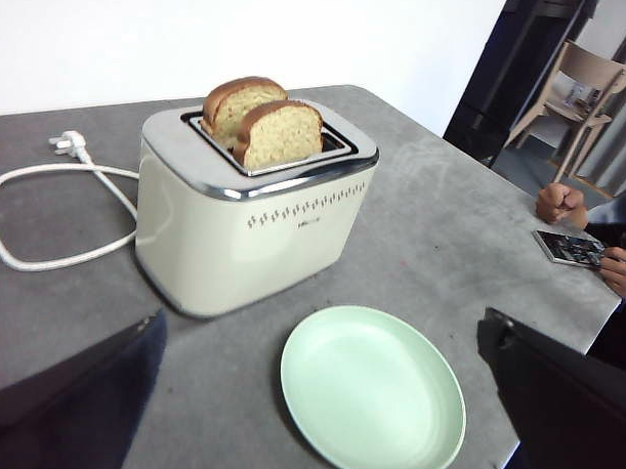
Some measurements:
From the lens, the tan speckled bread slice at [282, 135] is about 46.0 centimetres away.
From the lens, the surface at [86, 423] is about 9.5 centimetres away.
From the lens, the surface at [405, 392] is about 50.2 centimetres away.
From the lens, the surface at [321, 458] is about 43.1 centimetres away.
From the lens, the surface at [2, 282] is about 48.8 centimetres away.
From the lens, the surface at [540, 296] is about 71.5 centimetres away.
